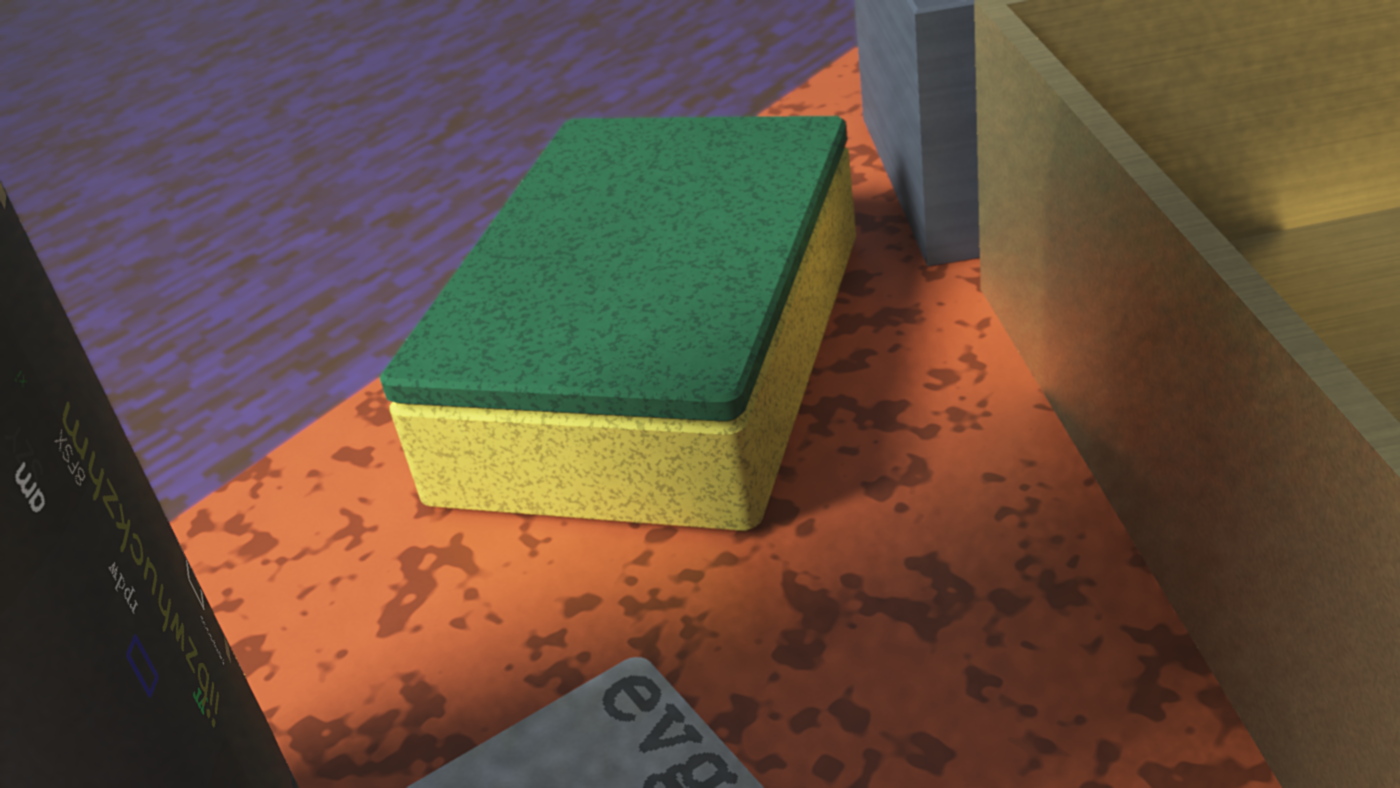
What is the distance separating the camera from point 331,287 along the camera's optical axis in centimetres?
175.5

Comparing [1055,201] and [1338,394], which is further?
[1055,201]

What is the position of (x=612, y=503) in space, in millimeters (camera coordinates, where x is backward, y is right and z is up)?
(-256, -16, -20)

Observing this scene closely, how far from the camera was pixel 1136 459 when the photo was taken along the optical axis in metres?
0.228

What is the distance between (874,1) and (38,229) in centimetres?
196.8

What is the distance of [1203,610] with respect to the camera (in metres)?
0.212

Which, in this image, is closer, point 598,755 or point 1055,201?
point 598,755

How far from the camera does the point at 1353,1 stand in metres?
0.274

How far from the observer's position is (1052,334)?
0.855ft

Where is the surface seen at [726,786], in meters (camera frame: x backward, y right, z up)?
(-0.208, 0.004, -0.059)

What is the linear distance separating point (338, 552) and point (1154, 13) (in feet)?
0.624

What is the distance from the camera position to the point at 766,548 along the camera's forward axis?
0.820 ft

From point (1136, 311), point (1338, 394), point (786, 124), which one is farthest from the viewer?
point (786, 124)

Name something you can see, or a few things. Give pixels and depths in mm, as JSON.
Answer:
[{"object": "sponge", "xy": [633, 324], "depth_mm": 256}]

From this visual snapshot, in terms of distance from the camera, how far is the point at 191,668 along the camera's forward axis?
14.0 cm

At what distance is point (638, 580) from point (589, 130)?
0.124 meters

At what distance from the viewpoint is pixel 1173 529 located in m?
0.218

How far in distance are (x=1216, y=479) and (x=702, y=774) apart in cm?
8.8
